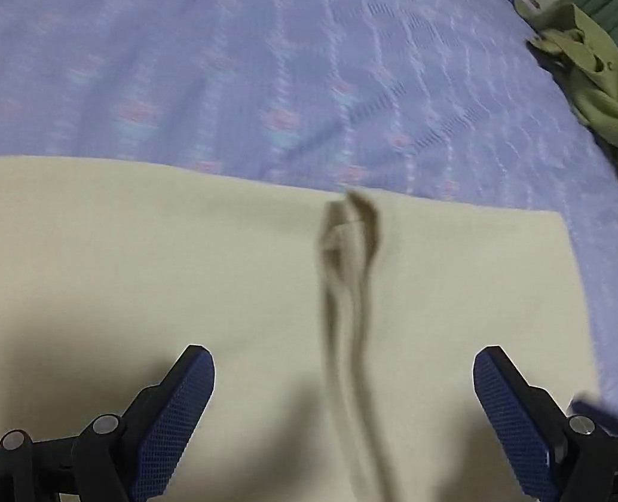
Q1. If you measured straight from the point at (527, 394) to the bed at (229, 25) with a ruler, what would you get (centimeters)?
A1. 33.7 centimeters

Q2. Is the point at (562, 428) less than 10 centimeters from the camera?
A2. yes

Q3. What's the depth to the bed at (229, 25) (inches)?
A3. 10.9 inches

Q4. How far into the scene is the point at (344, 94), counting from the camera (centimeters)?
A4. 29.9 centimeters

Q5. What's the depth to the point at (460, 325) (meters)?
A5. 0.263 meters

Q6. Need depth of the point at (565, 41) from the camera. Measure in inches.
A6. 24.5 inches

